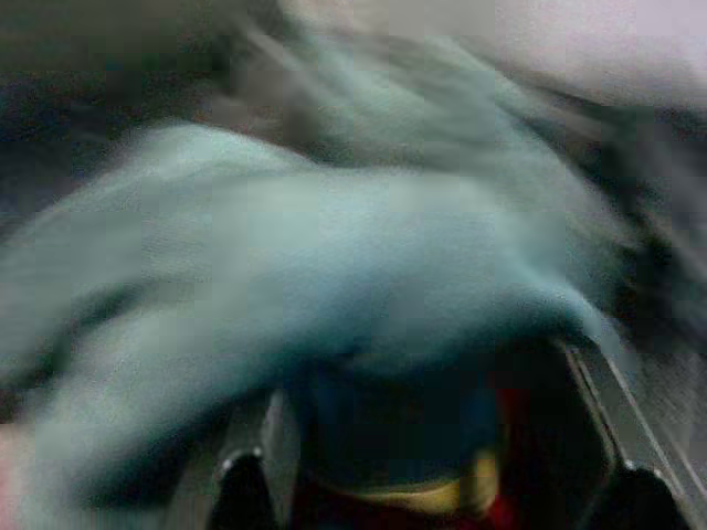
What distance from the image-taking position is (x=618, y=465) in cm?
6.4

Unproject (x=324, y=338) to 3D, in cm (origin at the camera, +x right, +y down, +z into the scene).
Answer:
(-0.5, 1.2, 7.0)

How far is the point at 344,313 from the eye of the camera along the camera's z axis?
71mm

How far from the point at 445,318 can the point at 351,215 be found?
23mm

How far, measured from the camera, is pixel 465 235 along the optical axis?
0.08m

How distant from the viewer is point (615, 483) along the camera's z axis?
6.4 centimetres

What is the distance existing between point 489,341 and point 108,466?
0.208ft

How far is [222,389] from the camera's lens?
6.7cm

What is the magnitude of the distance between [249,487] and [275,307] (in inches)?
1.05

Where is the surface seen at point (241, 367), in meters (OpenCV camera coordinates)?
(-0.018, 0.016, 0.068)

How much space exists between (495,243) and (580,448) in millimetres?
35

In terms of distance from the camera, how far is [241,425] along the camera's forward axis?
0.219 feet

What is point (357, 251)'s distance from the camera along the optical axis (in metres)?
0.07

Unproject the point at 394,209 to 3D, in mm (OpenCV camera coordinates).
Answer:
(6, -9, 76)

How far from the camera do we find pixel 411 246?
74 millimetres

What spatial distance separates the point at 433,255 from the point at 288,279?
24mm

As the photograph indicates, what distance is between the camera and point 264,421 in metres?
0.07

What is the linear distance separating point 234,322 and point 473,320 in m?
0.04
